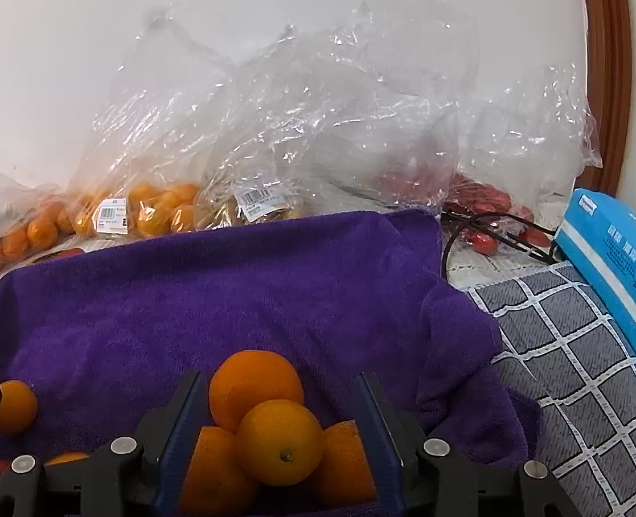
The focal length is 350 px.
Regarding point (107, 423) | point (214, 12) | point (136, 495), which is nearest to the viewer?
point (136, 495)

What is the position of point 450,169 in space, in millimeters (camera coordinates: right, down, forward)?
(114, -77, 279)

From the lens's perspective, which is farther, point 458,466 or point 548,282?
point 548,282

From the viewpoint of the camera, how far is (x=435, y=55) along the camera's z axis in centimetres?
19.5

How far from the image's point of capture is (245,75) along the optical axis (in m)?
0.319

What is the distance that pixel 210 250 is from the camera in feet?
0.831

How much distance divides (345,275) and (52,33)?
458mm

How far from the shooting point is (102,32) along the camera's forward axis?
294mm

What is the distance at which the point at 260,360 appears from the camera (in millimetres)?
141

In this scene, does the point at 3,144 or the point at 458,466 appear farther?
the point at 3,144

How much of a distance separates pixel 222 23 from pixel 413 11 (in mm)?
245

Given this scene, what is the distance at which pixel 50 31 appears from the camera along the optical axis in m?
0.273

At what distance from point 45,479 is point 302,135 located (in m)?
0.275

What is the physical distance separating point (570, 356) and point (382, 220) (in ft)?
0.538

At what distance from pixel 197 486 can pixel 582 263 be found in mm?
303

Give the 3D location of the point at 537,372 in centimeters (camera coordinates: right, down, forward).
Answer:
(13.5, 6.5, 17.5)

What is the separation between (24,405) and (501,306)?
312mm

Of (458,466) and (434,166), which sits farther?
(434,166)

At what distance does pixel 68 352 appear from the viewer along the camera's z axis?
18.9 cm

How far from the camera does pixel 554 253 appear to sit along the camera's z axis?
0.269 metres

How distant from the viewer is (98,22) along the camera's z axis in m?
0.286

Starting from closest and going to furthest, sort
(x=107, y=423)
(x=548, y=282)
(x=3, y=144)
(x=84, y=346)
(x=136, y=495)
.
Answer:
1. (x=136, y=495)
2. (x=107, y=423)
3. (x=84, y=346)
4. (x=548, y=282)
5. (x=3, y=144)

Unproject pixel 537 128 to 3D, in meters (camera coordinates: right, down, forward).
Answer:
(0.245, -0.147, 0.314)
